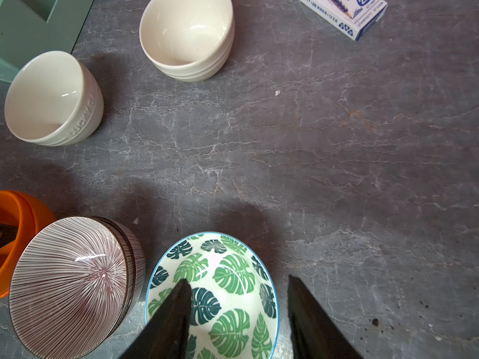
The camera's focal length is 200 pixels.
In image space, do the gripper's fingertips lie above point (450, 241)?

No.

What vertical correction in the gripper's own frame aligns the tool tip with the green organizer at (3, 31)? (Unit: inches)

It's 5.0 in up in the gripper's frame.

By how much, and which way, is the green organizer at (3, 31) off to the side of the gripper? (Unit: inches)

Estimate: 11.9 in to the left.

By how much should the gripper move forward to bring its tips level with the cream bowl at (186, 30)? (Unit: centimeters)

It's 27.4 cm.

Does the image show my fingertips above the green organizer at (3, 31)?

No.

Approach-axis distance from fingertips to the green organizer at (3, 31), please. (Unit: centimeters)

24.3 cm along the approach axis.

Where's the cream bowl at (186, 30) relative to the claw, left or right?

My answer: left.

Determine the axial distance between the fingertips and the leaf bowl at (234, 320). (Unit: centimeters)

Looks like 6.2 cm.

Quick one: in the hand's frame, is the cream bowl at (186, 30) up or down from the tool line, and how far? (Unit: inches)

For the arm to point straight at the cream bowl at (186, 30), its up/down shift in the tool frame is 5.2 in up.

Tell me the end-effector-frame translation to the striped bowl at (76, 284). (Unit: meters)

You'd move 0.176 m to the left, 0.110 m down and 0.083 m forward.

